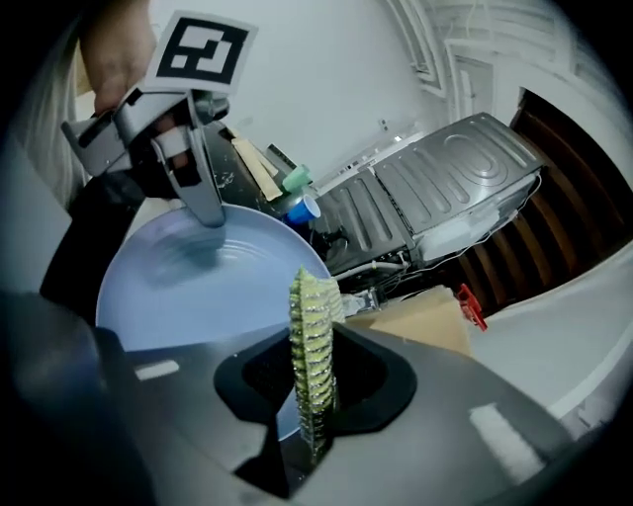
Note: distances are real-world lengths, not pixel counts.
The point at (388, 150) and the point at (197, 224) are 263.8 cm apart.
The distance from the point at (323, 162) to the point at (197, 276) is 246.1 cm.
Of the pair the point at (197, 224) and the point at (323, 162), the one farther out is the point at (323, 162).
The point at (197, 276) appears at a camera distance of 14.5 cm.
